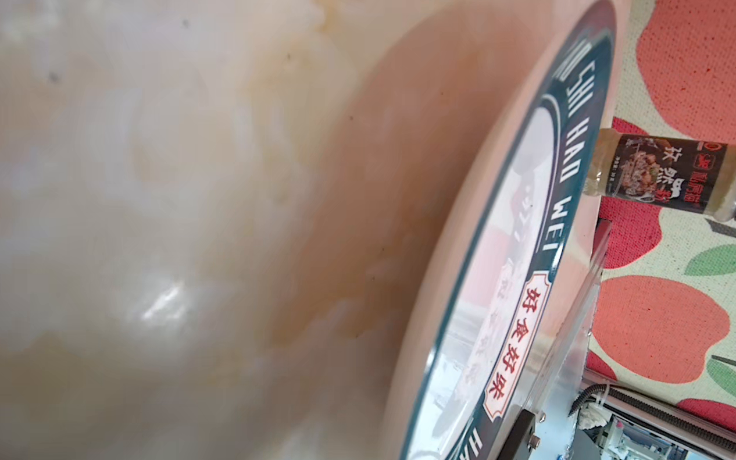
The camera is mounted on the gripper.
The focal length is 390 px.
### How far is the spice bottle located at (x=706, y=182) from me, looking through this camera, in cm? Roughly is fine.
Somewhere near 21 cm.

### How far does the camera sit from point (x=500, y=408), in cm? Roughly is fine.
19 cm.

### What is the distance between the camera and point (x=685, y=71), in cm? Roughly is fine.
30 cm.

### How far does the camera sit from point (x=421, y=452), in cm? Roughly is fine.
Its depth is about 14 cm.

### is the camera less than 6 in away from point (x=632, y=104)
No.

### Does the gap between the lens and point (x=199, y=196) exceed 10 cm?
No.

